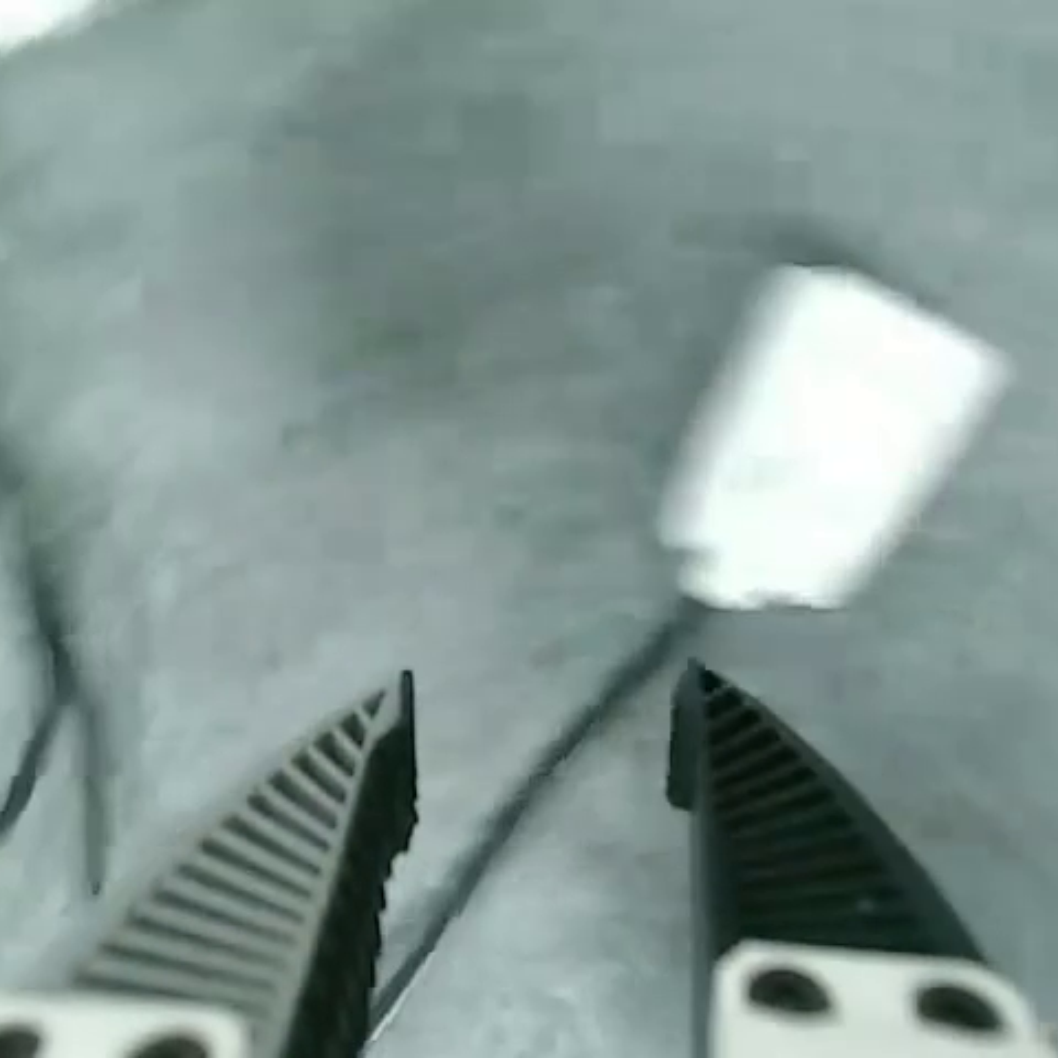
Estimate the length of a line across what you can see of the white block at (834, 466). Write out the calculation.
Actual size ≈ 4.4 cm
Edge pixels: (701, 399), (921, 510)
Apparent size = √((921 - 701)² + (510 - 399)²) = 246 px
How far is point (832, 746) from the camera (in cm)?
18.5
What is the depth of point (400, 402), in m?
0.18
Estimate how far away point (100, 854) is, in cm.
20.3
